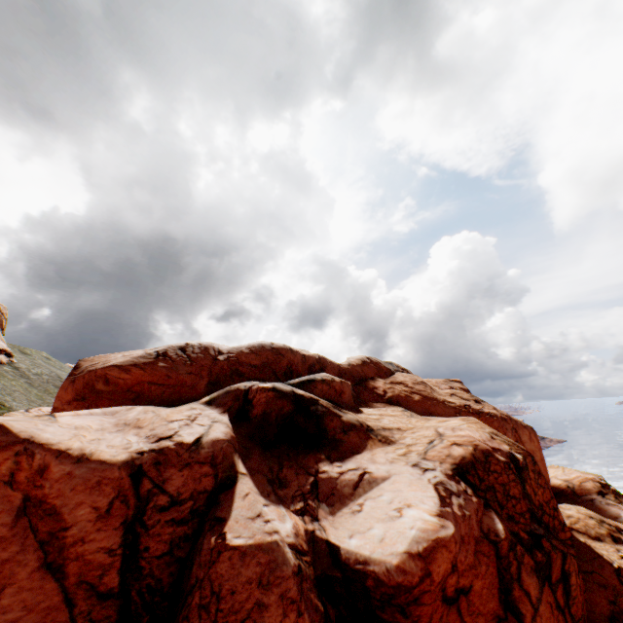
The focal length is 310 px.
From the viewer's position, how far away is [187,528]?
43.7ft

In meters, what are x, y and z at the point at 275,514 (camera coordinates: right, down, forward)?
(-1.51, 8.61, 13.21)

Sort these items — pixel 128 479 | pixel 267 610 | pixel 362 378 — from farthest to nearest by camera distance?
1. pixel 362 378
2. pixel 128 479
3. pixel 267 610

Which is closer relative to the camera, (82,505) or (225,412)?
(82,505)

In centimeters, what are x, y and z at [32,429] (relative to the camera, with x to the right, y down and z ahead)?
(-1189, 504, 1328)

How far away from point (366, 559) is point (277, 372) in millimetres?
16512

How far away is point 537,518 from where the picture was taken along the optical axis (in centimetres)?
1504

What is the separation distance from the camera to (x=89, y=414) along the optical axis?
17.3m

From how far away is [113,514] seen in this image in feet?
41.5

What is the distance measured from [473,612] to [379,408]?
54.2 feet

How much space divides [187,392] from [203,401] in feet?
12.0

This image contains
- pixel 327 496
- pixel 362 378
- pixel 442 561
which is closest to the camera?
pixel 442 561

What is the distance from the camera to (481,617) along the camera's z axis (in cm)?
1176

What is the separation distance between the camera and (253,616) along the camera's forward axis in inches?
409

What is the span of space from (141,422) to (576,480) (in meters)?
46.0

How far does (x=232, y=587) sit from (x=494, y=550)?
10.6 metres

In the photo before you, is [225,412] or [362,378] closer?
[225,412]

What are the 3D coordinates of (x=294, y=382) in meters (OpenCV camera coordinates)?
(-1.32, 5.47, 24.12)

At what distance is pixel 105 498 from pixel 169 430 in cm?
411

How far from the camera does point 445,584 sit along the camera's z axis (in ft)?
36.6

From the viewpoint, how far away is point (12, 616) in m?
10.6

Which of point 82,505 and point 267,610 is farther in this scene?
point 82,505

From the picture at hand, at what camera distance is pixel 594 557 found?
17812 mm
